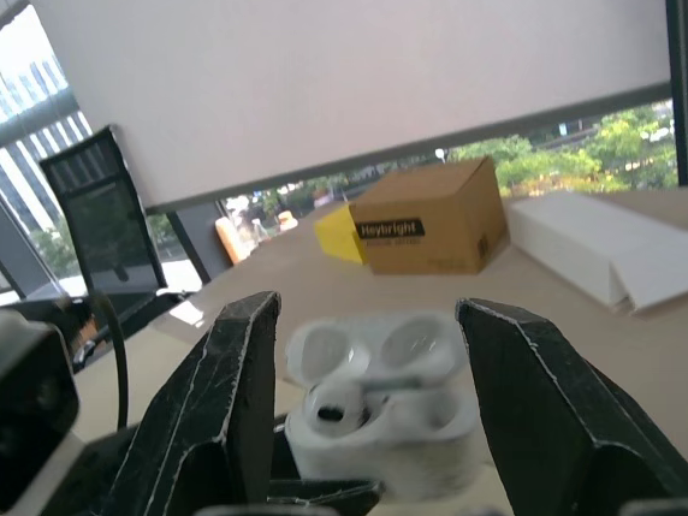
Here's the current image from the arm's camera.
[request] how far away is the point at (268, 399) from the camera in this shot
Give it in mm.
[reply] 80 millimetres
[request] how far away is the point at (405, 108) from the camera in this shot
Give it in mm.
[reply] 831 millimetres
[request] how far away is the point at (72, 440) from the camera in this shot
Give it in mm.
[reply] 144 millimetres
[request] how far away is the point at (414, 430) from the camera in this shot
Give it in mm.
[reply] 113 millimetres
